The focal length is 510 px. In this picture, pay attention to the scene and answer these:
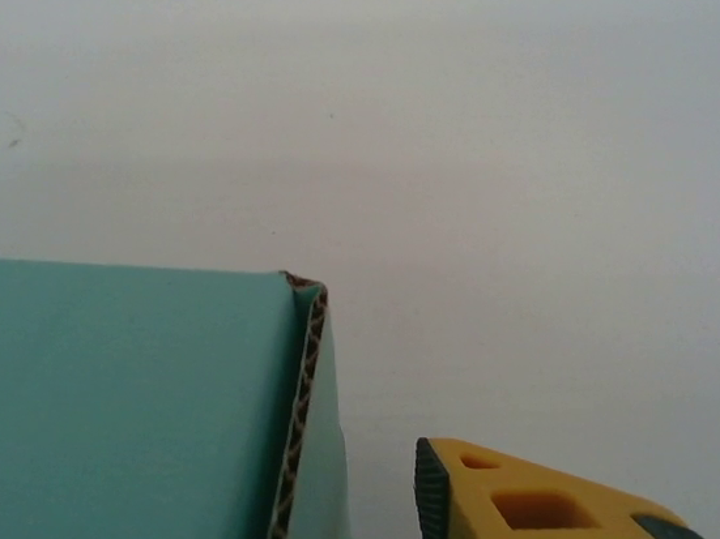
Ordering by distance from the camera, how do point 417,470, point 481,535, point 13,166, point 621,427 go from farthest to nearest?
point 13,166, point 621,427, point 417,470, point 481,535

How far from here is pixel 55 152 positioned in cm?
17.0

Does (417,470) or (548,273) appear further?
(548,273)

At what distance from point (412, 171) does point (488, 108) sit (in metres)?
0.04

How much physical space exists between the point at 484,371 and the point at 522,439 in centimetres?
2.0

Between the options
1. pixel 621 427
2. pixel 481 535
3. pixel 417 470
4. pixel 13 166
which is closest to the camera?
pixel 481 535

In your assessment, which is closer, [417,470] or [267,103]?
[417,470]

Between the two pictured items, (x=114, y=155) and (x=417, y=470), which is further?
(x=114, y=155)

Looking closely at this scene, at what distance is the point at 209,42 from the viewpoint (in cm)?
18.9

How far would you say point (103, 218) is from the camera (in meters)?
0.16

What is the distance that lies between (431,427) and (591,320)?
0.06m

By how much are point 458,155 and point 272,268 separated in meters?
0.07

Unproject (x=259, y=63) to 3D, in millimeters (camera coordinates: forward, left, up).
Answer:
(185, 37, 75)

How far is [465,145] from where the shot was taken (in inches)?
6.70

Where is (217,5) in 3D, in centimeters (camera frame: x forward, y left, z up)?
(19.6, 5.5, 10.3)

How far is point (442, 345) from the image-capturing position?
144mm

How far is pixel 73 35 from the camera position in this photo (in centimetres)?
19.1

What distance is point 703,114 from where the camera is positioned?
17.4cm

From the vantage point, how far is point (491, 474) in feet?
0.25

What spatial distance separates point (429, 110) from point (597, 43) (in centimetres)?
6.9

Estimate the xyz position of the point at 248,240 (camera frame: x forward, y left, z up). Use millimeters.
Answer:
(157, 34, 9)

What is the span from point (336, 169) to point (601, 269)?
0.09 metres

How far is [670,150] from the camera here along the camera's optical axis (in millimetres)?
169
